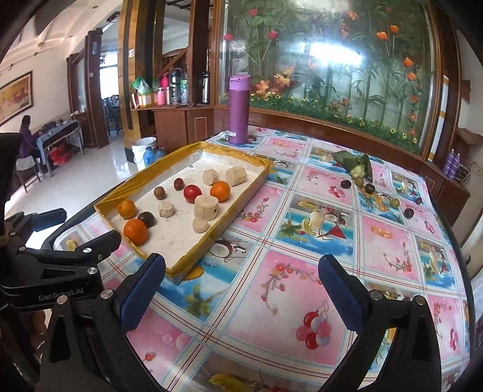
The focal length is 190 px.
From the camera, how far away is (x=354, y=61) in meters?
0.833

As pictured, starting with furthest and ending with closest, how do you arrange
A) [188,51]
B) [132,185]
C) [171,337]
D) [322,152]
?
1. [188,51]
2. [322,152]
3. [132,185]
4. [171,337]

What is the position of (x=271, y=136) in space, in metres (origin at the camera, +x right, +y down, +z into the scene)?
(0.107, -0.227, 0.616)

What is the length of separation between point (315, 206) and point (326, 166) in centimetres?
21.3

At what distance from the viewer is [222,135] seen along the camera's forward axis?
0.605 m

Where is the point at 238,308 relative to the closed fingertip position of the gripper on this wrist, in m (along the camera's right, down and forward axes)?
(-0.003, 0.076, 0.044)

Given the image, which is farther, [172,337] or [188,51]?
[188,51]

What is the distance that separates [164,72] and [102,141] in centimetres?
225.4

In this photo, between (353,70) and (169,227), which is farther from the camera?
(353,70)

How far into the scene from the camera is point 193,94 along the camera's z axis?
56.51 inches

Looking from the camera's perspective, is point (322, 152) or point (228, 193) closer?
point (228, 193)

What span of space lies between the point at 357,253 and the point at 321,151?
39.4 cm

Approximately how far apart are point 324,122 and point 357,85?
0.419 metres

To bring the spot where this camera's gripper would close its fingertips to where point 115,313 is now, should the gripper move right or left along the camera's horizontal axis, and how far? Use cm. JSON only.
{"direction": "left", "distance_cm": 5.1}

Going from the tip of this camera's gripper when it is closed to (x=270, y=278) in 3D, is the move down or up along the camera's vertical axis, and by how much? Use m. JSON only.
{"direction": "down", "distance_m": 0.055}

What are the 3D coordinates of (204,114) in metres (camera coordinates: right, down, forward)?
(-0.303, -0.742, 1.429)

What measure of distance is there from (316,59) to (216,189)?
132.7 cm

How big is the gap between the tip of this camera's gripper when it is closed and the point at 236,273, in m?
0.095

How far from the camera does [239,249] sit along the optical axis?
0.240m

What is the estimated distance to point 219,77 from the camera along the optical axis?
1287 millimetres

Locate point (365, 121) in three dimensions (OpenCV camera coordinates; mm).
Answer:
(912, -589, 1035)

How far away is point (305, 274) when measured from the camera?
21.0 cm

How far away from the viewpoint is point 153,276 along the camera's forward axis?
8.5 centimetres

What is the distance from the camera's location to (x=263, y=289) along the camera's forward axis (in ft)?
0.635

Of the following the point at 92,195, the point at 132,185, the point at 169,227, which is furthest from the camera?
the point at 92,195

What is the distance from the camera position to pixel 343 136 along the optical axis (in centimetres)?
111.0

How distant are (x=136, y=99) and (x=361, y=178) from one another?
210.2cm
